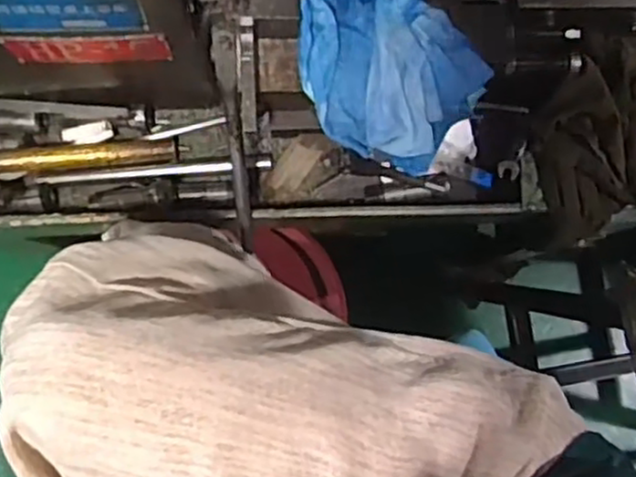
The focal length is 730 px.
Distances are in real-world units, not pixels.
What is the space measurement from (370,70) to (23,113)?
0.335 meters

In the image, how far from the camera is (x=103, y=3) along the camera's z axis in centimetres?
48.9

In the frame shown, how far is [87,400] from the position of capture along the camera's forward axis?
0.385 metres

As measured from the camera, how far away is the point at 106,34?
0.518 metres

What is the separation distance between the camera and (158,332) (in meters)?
0.410

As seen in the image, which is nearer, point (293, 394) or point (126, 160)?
point (293, 394)

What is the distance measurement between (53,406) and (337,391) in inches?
5.93

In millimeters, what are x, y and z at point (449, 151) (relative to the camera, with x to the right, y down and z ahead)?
(120, -78, 660)

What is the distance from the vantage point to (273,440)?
402 mm

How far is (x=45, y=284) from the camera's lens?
1.442ft

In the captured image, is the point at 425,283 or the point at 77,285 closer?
the point at 77,285

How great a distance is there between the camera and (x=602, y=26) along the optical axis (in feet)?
1.921

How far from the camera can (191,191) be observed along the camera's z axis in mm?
639

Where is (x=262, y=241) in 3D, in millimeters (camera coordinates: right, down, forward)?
(-67, 5, 930)

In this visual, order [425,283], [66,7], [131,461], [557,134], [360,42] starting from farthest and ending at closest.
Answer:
[425,283]
[557,134]
[66,7]
[360,42]
[131,461]

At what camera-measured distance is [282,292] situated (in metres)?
0.528

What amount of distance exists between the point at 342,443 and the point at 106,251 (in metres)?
0.191

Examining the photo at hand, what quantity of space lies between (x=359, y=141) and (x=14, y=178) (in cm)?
33.7

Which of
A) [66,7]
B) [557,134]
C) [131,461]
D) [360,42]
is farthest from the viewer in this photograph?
[557,134]

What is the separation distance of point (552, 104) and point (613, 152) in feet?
0.214

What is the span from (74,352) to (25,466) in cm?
7.3

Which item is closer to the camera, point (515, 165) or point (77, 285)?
point (77, 285)

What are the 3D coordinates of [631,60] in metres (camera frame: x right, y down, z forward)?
(0.261, -0.147, 0.596)
